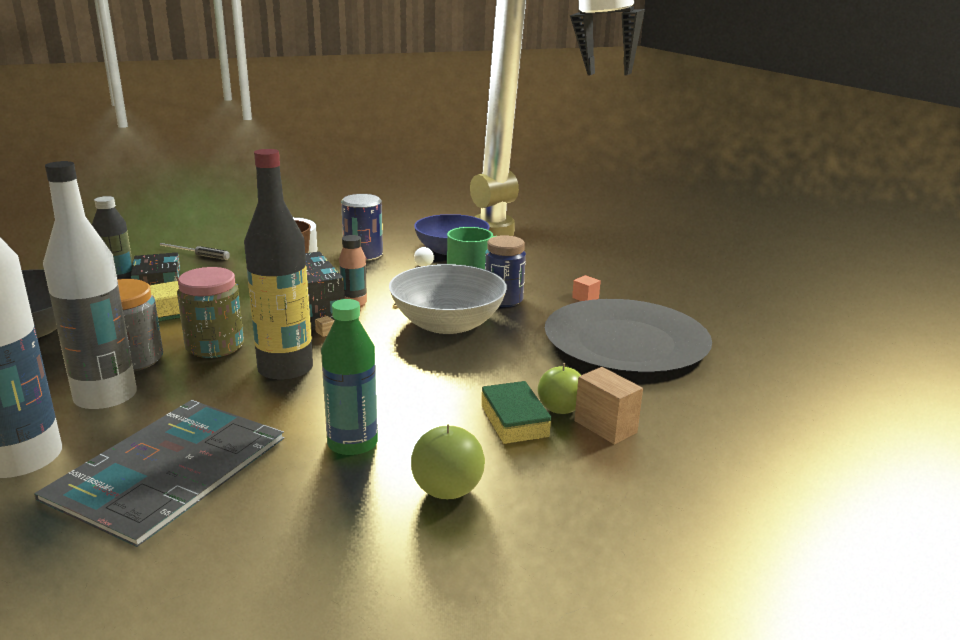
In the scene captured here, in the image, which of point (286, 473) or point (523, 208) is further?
point (523, 208)

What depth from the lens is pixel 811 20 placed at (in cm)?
377.4

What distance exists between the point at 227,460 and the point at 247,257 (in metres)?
0.271

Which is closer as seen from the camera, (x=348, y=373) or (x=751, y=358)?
(x=348, y=373)

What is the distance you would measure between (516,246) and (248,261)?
438mm

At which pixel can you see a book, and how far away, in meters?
(159, 471), 0.875 meters

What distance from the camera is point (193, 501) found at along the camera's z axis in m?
0.840

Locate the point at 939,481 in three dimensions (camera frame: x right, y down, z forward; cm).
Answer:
(52.2, 18.4, 91.1)

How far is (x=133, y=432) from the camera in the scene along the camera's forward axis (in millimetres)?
960

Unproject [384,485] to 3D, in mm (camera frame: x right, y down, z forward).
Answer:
(-105, 181, 878)

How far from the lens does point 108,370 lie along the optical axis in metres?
0.992

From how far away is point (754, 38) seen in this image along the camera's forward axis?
161.86 inches

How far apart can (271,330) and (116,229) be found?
1.532ft

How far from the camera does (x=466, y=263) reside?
1.358 meters

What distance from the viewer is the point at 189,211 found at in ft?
5.705

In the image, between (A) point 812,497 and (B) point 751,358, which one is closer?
(A) point 812,497

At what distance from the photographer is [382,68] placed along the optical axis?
378.9 cm

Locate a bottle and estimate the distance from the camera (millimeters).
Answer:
(113, 235), 1337 millimeters

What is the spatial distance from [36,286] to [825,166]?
1979 millimetres
